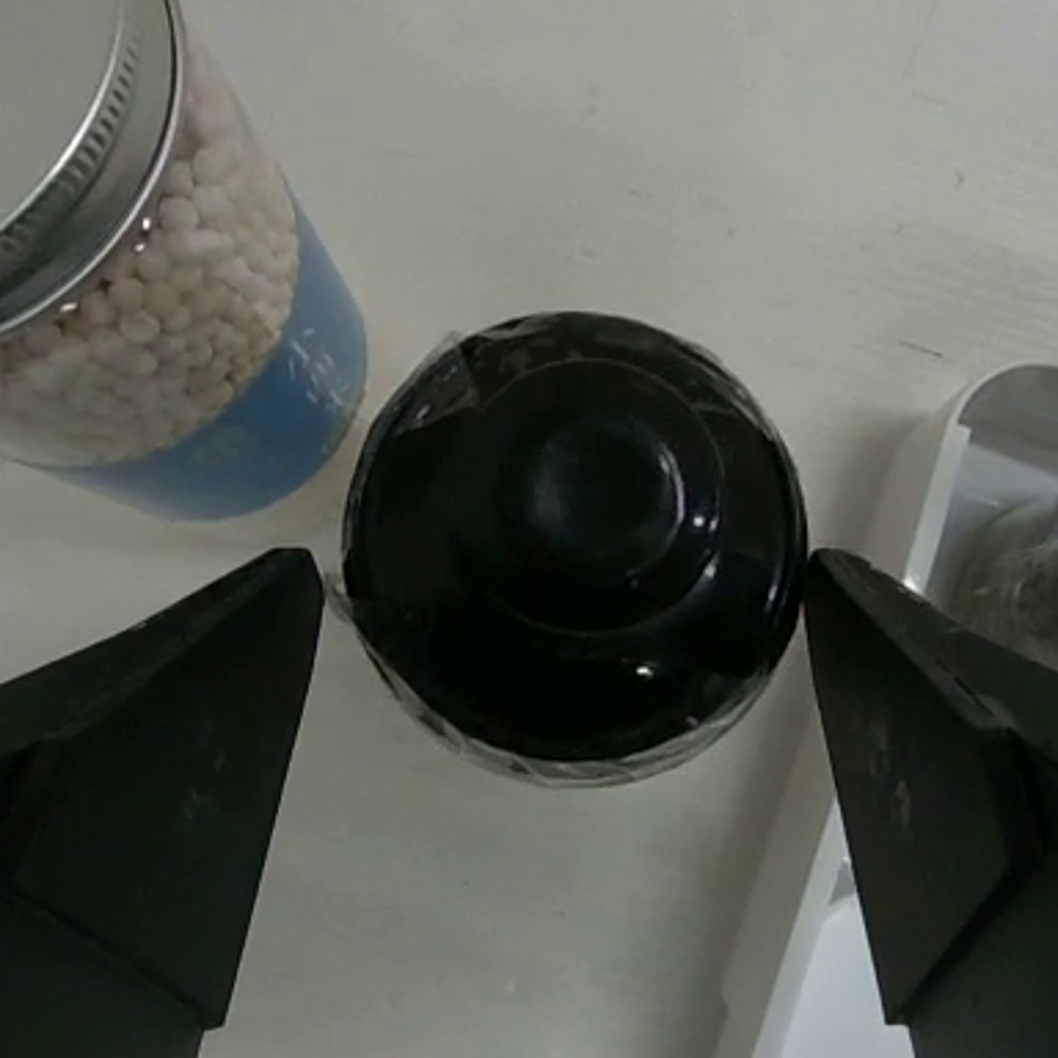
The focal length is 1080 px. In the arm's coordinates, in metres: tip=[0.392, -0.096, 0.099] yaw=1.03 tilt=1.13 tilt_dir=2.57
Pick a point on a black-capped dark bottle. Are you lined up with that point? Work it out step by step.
Black-capped dark bottle: pixel (577, 530)
Going straight down, the gripper lands at: (557, 575)
Offset right in the picture ≈ 0.001 m
Offset up in the picture ≈ 0.000 m
Picture right, in the arm's axes = (cos(yaw), sin(yaw)) = (cos(1.03), sin(1.03)) = (0.515, 0.857)
Picture up, in the arm's axes = (-sin(yaw), cos(yaw)) = (-0.857, 0.515)
Move = offset right × picture right + offset up × picture up = 0.001 × (0.515, 0.857) + 0.000 × (-0.857, 0.515) = (0.001, 0.001) m
Goal = tip + move = (0.392, -0.096) + (0.001, 0.001) = (0.393, -0.095) m
Distance to move = √(0.001² + 0.001²) = 0.001 m
Lined up (within 0.02 m)? 0.001 < 0.02, so yes
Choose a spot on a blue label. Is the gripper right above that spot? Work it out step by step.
Blue label: pixel (254, 455)
Going straight down, the gripper lands at: (557, 575)
Offset right in the picture ≈ -0.047 m
Offset up in the picture ≈ 0.021 m
Picture right, in the arm's axes = (cos(yaw), sin(yaw)) = (cos(1.03), sin(1.03)) = (0.515, 0.857)
Picture up, in the arm's axes = (-sin(yaw), cos(yaw)) = (-0.857, 0.515)
Move = offset right × picture right + offset up × picture up = -0.047 × (0.515, 0.857) + 0.021 × (-0.857, 0.515) = (-0.042, -0.029) m
Goal = tip + move = (0.392, -0.096) + (-0.042, -0.029) = (0.350, -0.125) m
Distance to move = √((-0.042)² + (-0.029)²) = 0.051 m
Lined up (within 0.02 m)? 0.051 ≥ 0.02, so no
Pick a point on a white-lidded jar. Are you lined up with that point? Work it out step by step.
White-lidded jar: pixel (20, 232)
Going straight down, the gripper lands at: (557, 575)
Offset right in the picture ≈ -0.050 m
Offset up in the picture ≈ 0.023 m
Picture right, in the arm's axes = (cos(yaw), sin(yaw)) = (cos(1.03), sin(1.03)) = (0.515, 0.857)
Picture up, in the arm's axes = (-sin(yaw), cos(yaw)) = (-0.857, 0.515)
Move = offset right × picture right + offset up × picture up = -0.050 × (0.515, 0.857) + 0.023 × (-0.857, 0.515) = (-0.045, -0.031) m
Goal = tip + move = (0.392, -0.096) + (-0.045, -0.031) = (0.347, -0.127) m
Distance to move = √((-0.045)² + (-0.031)²) = 0.055 m
Lined up (within 0.02 m)? 0.055 ≥ 0.02, so no
